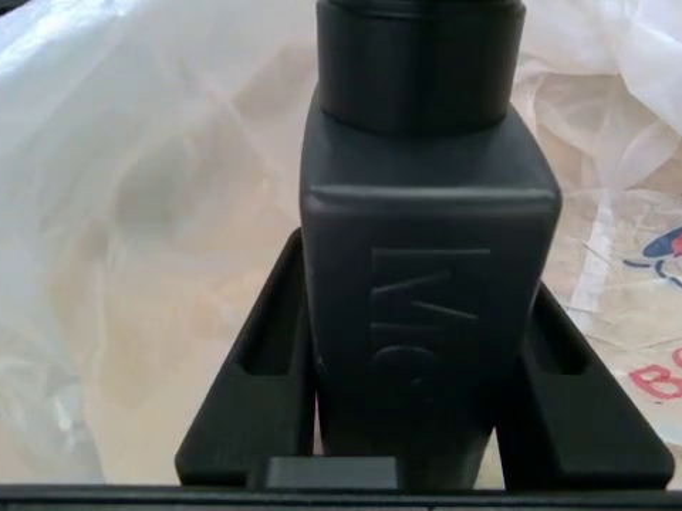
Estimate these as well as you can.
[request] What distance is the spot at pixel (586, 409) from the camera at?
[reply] The spot at pixel (586, 409) lies at roughly 2.8 in from the camera.
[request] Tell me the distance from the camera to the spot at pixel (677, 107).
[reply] The spot at pixel (677, 107) has a depth from the camera of 7.2 in.
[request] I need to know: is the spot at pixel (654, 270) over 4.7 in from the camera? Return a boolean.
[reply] True
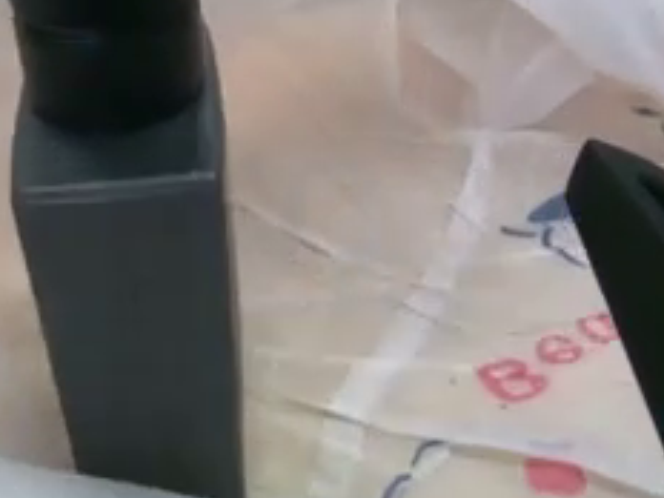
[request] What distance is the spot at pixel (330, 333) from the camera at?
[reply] The spot at pixel (330, 333) lies at roughly 10.2 in from the camera.
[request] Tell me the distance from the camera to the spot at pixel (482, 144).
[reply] The spot at pixel (482, 144) has a depth from the camera of 12.4 in.
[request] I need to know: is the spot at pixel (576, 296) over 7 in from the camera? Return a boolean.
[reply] True
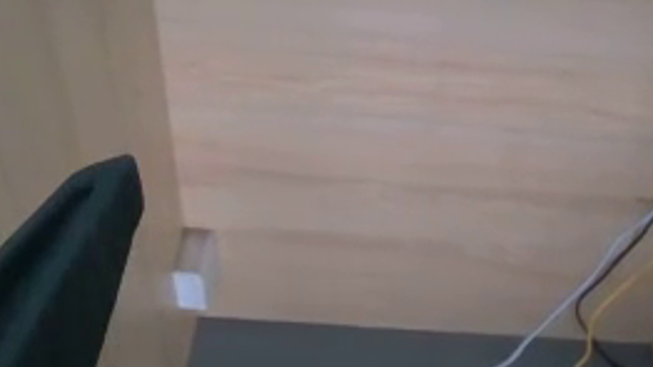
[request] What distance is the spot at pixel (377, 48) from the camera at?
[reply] The spot at pixel (377, 48) lies at roughly 37.6 in from the camera.
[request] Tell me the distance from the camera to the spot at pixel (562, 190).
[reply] The spot at pixel (562, 190) has a depth from the camera of 42.8 in.
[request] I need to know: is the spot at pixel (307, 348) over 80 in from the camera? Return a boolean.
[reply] False
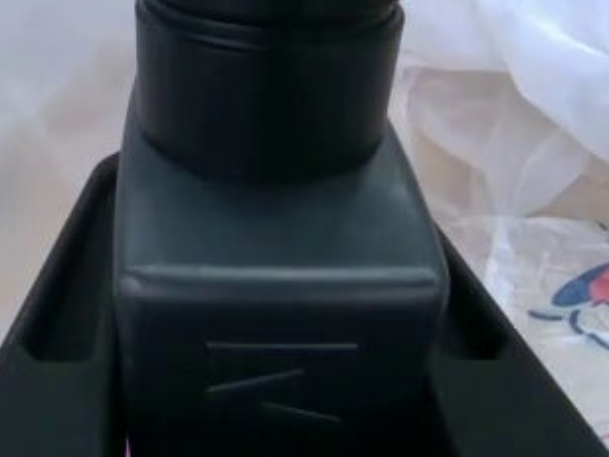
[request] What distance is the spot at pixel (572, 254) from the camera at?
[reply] The spot at pixel (572, 254) lies at roughly 9.3 in from the camera.
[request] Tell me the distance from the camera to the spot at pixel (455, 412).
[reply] The spot at pixel (455, 412) has a depth from the camera of 3.0 in.
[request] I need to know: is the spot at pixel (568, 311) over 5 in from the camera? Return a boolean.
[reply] True
